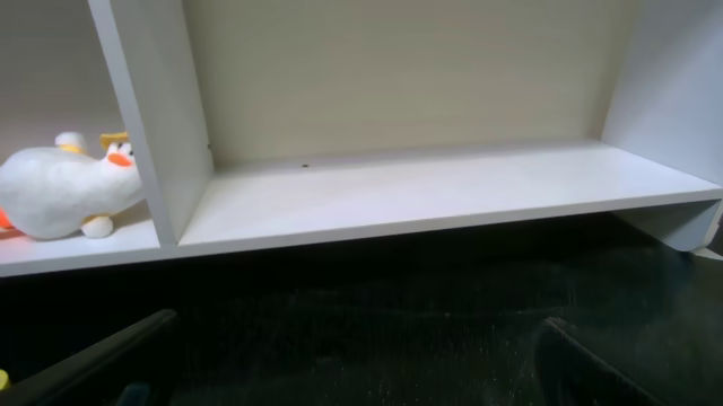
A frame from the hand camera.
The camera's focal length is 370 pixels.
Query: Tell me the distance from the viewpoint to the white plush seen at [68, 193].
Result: 28.5 cm.
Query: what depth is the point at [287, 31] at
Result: 40.8 cm.
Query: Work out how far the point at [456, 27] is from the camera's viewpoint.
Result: 43.8 cm.
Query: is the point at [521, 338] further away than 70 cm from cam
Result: No.
